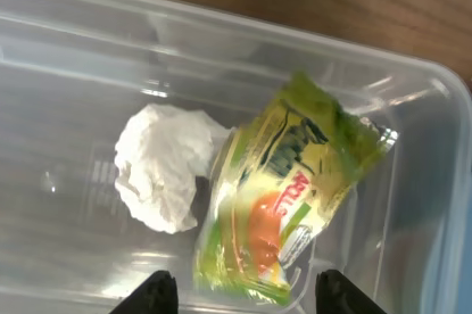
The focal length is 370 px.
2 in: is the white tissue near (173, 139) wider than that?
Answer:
no
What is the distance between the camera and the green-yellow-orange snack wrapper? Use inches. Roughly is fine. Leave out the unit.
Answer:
6
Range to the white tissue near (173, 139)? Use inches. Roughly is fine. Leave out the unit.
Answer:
7
